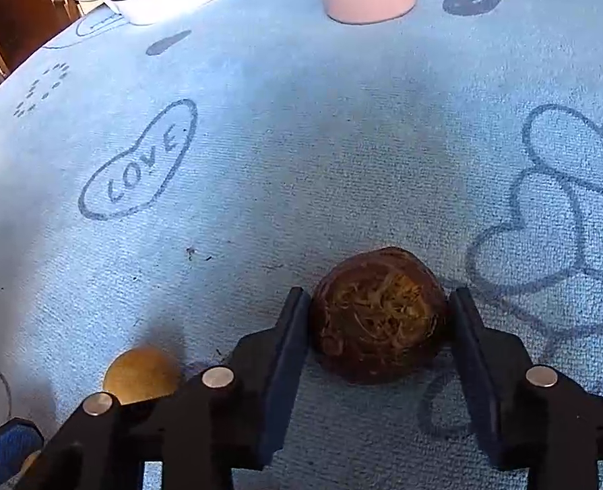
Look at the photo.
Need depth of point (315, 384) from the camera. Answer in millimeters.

123 millimeters

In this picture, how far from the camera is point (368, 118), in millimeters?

177 millimeters

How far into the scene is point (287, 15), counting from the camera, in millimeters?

254 millimeters

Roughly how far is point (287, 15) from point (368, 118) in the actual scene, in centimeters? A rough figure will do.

13 centimeters

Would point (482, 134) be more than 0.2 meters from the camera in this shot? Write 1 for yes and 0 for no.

0

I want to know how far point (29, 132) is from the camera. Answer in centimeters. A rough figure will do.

26 centimeters

